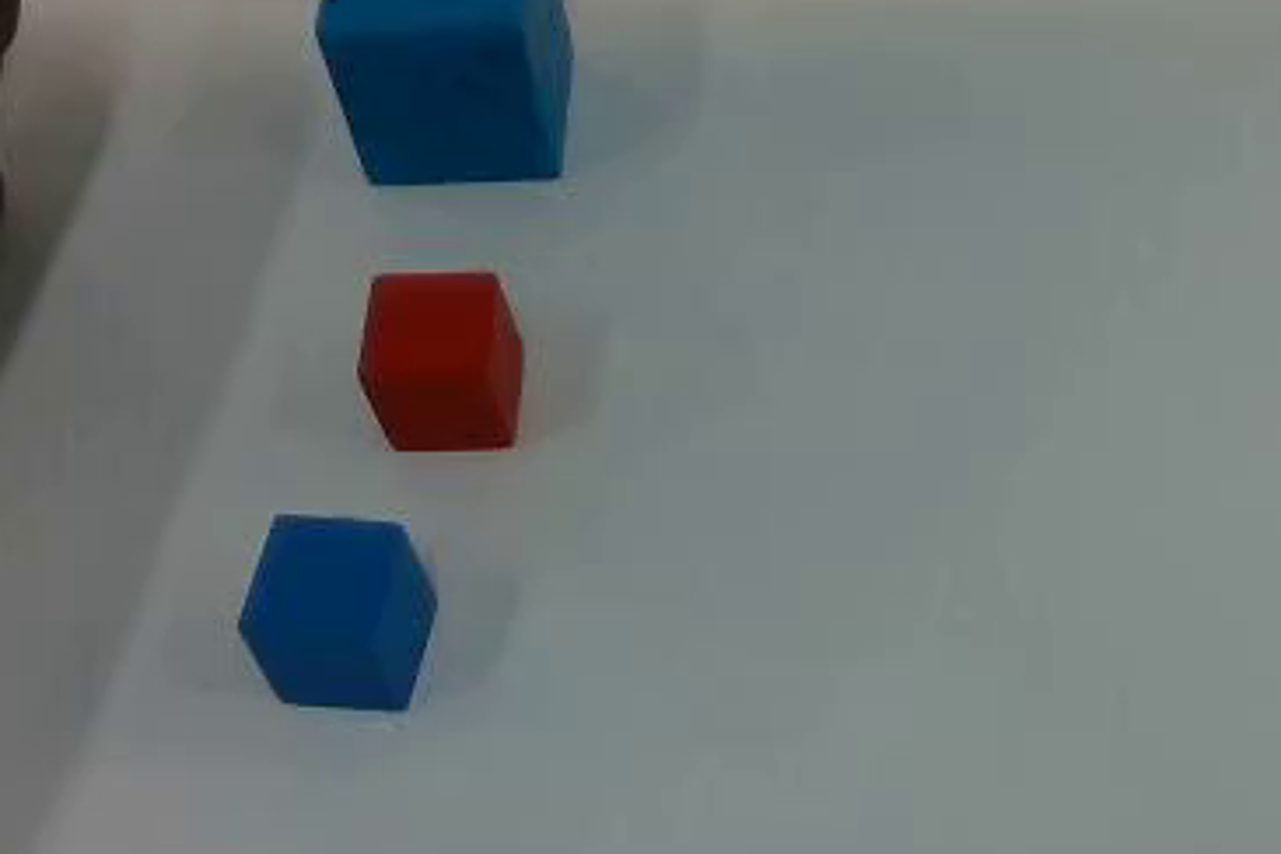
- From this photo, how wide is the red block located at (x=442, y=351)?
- about 1.5 in
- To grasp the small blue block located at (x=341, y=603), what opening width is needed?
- about 1.6 in
